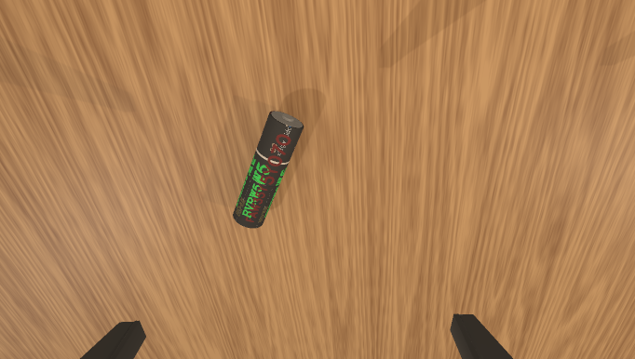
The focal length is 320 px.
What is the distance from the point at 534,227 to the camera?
0.641 feet

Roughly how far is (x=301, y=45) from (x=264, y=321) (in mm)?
196

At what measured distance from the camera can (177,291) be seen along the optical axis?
22.8 cm

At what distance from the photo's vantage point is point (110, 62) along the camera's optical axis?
160 mm

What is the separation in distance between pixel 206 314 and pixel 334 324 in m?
0.098

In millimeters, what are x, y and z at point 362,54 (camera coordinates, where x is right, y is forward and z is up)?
(22, 154, 60)

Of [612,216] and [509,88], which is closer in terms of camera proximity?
[509,88]

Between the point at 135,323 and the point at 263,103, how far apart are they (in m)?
0.111

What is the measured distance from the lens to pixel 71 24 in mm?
153

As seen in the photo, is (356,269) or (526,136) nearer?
(526,136)

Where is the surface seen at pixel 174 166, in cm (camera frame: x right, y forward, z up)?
(-8.1, 18.4, 0.7)

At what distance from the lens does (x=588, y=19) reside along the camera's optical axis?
0.472 feet

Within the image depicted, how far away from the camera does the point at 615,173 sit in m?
0.177

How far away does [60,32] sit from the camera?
0.507ft

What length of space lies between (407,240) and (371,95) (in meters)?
0.097

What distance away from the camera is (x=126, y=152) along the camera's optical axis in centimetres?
18.1

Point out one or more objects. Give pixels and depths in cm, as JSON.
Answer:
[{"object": "battery", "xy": [267, 168], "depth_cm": 16.2}]
